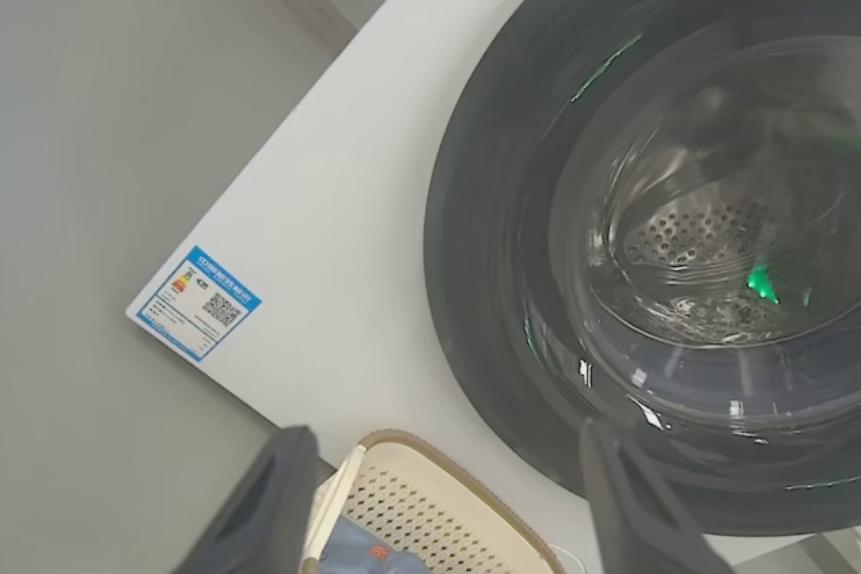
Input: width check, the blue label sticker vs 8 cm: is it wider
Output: no
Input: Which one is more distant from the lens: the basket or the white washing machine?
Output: basket
